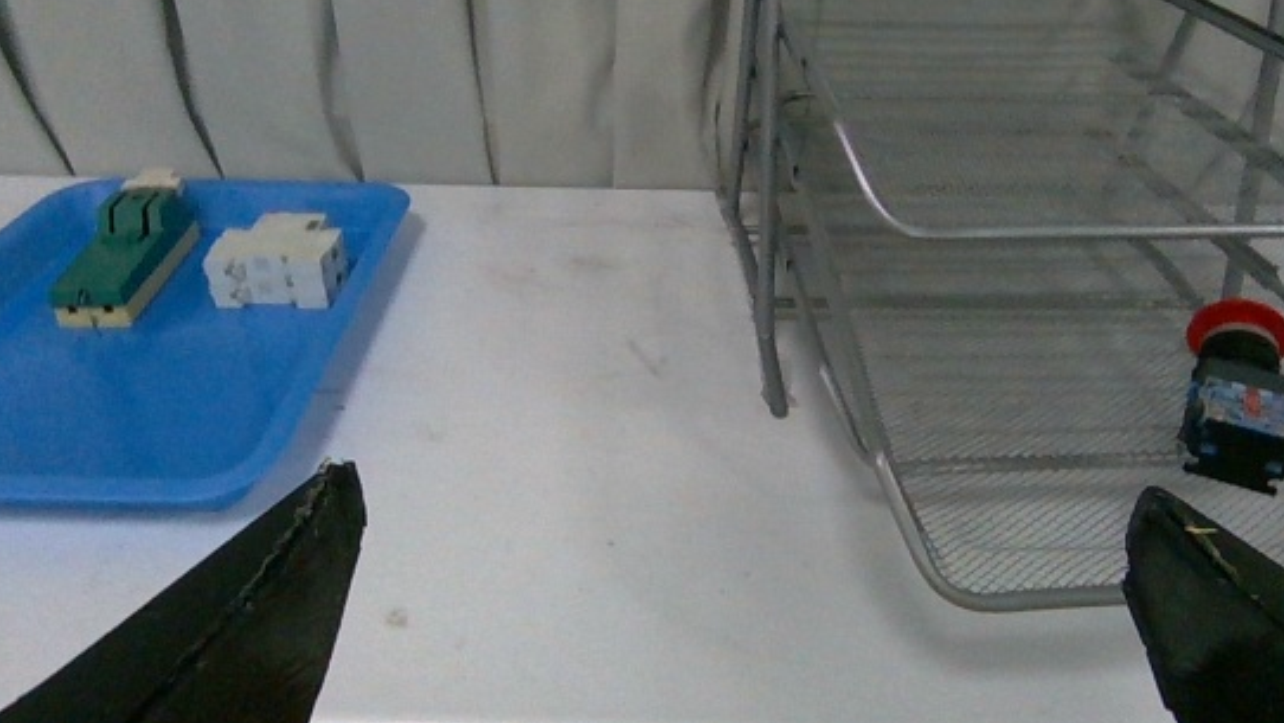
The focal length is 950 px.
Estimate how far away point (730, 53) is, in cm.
67.2
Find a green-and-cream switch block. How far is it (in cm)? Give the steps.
Position in the image: (122, 252)
Edge pixels: (95, 234), (163, 285)
Size in pixels = √((163 - 95)² + (285 - 234)²) = 85 px
Actual size ≈ 5.5 cm
Depth = focal length · actual size / size in pixels = 950 · 5.5 / 85 = 61.5 cm
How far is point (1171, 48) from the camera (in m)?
0.641
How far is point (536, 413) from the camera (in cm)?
51.9
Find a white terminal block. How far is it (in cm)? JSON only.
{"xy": [275, 261], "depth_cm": 56.7}
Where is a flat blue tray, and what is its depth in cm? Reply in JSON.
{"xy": [27, 406], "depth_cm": 51.4}
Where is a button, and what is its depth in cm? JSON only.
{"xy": [1247, 392], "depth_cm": 32.9}
